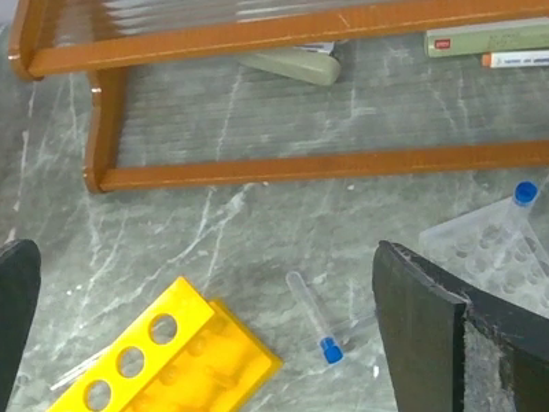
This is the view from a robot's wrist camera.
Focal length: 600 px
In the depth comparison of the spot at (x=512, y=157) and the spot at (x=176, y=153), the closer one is the spot at (x=512, y=157).
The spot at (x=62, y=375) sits 0.512 metres from the camera.
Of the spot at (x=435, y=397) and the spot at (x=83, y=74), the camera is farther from the spot at (x=83, y=74).
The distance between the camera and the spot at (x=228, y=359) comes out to 0.476 metres.
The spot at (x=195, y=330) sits 0.409 metres from the camera.
